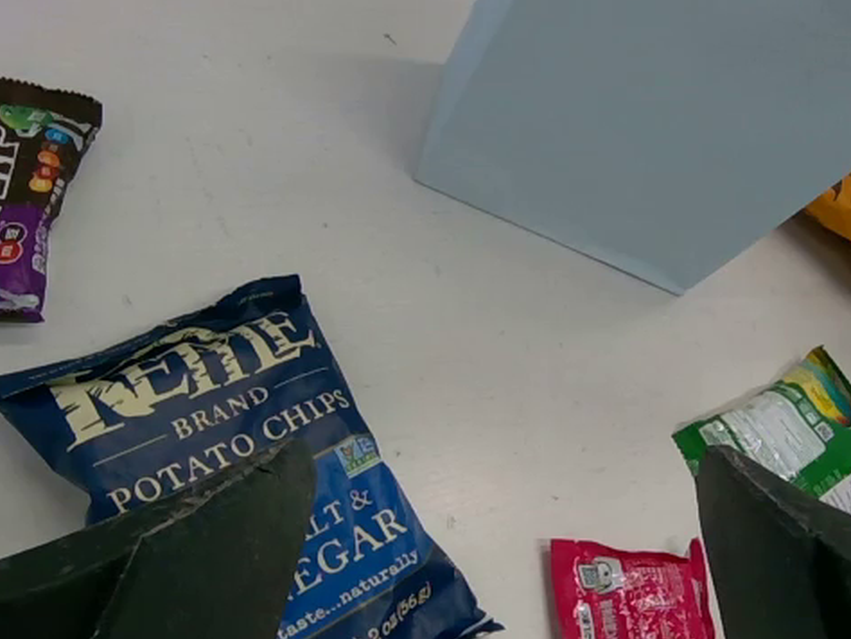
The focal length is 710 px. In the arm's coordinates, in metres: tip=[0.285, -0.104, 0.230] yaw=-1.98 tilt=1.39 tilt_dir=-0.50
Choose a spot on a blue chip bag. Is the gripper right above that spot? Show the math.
Blue chip bag: pixel (139, 419)
Going straight down, the gripper lands at: (309, 600)
Offset right in the image ≈ -0.080 m
Offset up in the image ≈ 0.060 m
Image right, in the arm's axes = (cos(yaw), sin(yaw)) = (cos(-1.98), sin(-1.98)) = (-0.398, -0.917)
Image up, in the arm's axes = (-sin(yaw), cos(yaw)) = (0.917, -0.398)
Move = offset right × image right + offset up × image up = -0.080 × (-0.398, -0.917) + 0.060 × (0.917, -0.398) = (0.087, 0.049) m
Goal = tip + move = (0.285, -0.104) + (0.087, 0.049) = (0.372, -0.055) m
Distance to move = √(0.087² + 0.049²) = 0.100 m
Lined up (within 0.02 m)? 0.100 ≥ 0.02, so no
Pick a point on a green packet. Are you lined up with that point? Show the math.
Green packet: pixel (805, 428)
Going straight down, the gripper lands at: (309, 600)
Offset right in the image ≈ 0.310 m
Offset up in the image ≈ 0.141 m
Image right, in the arm's axes = (cos(yaw), sin(yaw)) = (cos(-1.98), sin(-1.98)) = (-0.398, -0.917)
Image up, in the arm's axes = (-sin(yaw), cos(yaw)) = (0.917, -0.398)
Move = offset right × image right + offset up × image up = 0.310 × (-0.398, -0.917) + 0.141 × (0.917, -0.398) = (0.006, -0.340) m
Goal = tip + move = (0.285, -0.104) + (0.006, -0.340) = (0.291, -0.444) m
Distance to move = √(0.006² + (-0.340)²) = 0.340 m
Lined up (within 0.02 m)? 0.340 ≥ 0.02, so no
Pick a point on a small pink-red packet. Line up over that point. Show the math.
Small pink-red packet: pixel (634, 614)
Going straight down, the gripper lands at: (309, 600)
Offset right in the image ≈ 0.175 m
Offset up in the image ≈ 0.012 m
Image right, in the arm's axes = (cos(yaw), sin(yaw)) = (cos(-1.98), sin(-1.98)) = (-0.398, -0.917)
Image up, in the arm's axes = (-sin(yaw), cos(yaw)) = (0.917, -0.398)
Move = offset right × image right + offset up × image up = 0.175 × (-0.398, -0.917) + 0.012 × (0.917, -0.398) = (-0.059, -0.165) m
Goal = tip + move = (0.285, -0.104) + (-0.059, -0.165) = (0.226, -0.269) m
Distance to move = √((-0.059)² + (-0.165)²) = 0.175 m
Lined up before moving (within 0.02 m)? 0.175 ≥ 0.02, so no
